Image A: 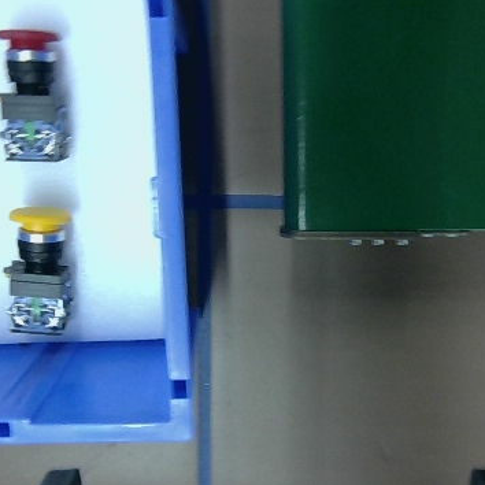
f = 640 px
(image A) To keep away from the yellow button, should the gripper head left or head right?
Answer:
right
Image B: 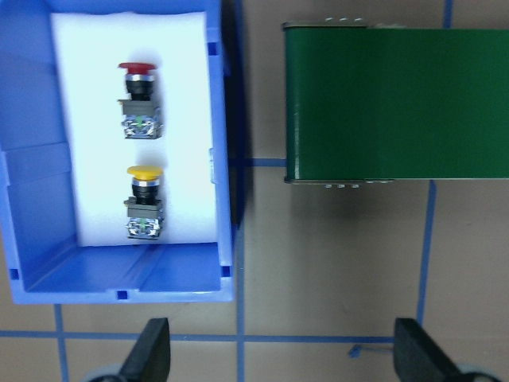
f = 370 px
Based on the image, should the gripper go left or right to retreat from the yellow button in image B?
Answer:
right
